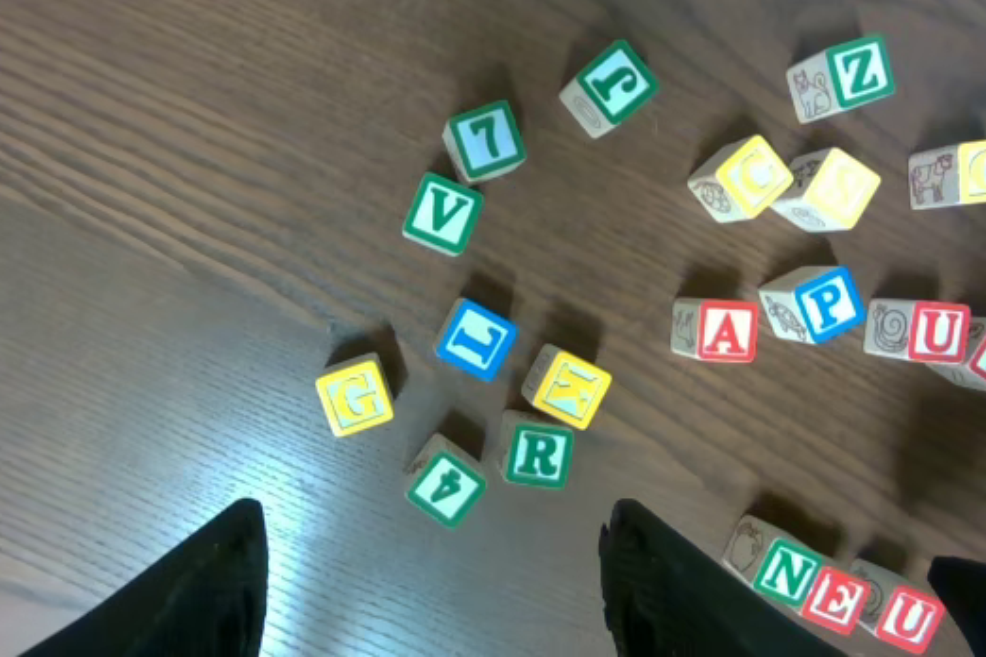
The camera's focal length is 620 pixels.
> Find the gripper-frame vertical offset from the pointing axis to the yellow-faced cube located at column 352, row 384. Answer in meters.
0.08 m down.
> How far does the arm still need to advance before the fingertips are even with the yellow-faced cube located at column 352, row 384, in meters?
Around 0.18 m.
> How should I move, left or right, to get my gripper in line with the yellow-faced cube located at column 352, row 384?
Left.
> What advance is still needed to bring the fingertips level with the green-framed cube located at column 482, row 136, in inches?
Around 9 in.
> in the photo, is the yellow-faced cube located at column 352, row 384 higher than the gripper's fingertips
Yes.
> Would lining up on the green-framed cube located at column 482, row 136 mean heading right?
Yes.
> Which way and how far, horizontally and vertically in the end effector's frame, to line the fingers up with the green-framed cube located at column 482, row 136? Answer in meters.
0.03 m right, then 0.02 m up.
